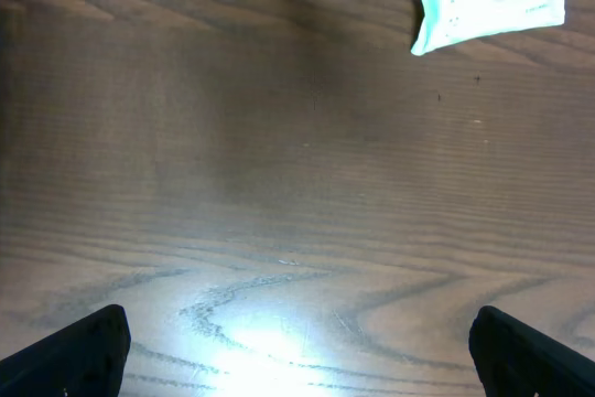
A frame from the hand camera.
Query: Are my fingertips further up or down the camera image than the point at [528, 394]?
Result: Up
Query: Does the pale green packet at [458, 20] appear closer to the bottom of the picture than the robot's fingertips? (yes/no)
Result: No
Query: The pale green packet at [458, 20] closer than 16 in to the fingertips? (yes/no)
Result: Yes
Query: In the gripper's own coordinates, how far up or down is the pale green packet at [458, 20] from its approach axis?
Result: Up 3.0 in
